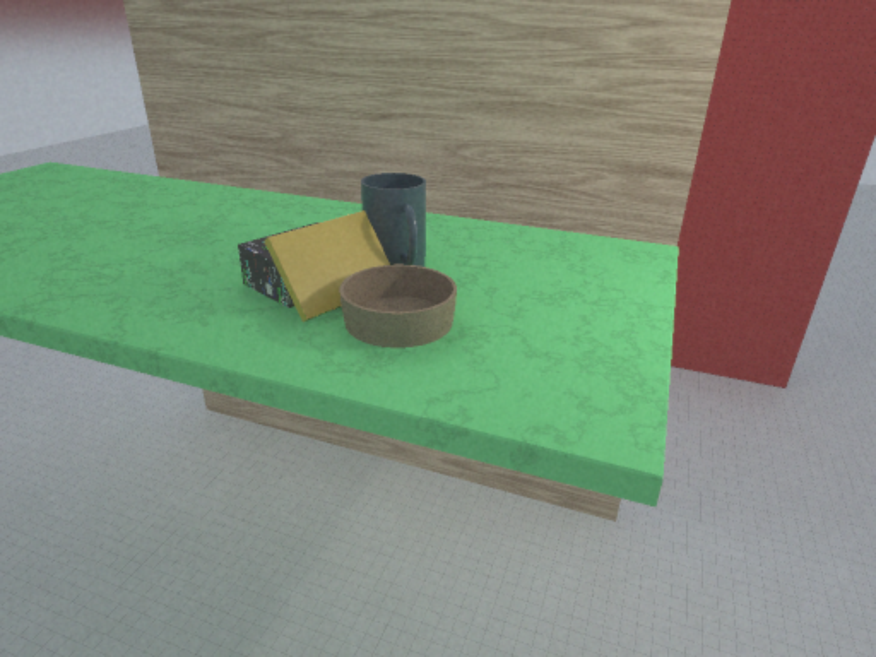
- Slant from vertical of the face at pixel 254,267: 0°
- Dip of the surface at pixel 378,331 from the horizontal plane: 85°
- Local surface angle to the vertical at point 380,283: 5°
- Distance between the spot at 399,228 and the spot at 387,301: 9.4 cm
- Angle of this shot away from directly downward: 61°
